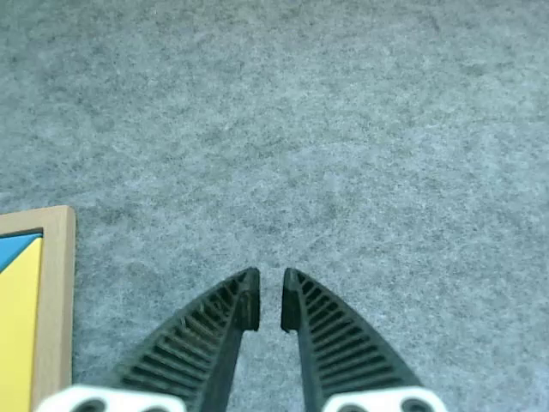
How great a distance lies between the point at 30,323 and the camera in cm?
14.9

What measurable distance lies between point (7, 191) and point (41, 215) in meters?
0.03

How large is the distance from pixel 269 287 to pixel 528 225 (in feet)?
0.41

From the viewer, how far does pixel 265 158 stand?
0.641 ft

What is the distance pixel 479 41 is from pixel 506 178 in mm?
97

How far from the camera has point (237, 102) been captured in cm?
21.0

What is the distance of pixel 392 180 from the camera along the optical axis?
190 millimetres

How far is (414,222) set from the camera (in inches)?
7.09

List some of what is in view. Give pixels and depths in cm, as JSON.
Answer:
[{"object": "tray", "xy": [56, 300], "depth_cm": 15.4}]

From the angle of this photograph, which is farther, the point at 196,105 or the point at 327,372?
the point at 196,105

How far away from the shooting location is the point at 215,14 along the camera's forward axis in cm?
24.1

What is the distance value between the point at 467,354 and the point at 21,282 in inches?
7.17

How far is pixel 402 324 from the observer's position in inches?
6.34

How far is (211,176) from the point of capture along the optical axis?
7.49 inches

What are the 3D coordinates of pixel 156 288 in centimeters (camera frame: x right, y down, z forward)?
(-5.4, 3.5, 16.6)

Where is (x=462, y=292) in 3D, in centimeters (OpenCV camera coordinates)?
(7.7, 3.7, 16.7)

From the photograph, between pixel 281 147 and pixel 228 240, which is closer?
pixel 228 240

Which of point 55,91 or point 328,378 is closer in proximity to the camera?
point 328,378
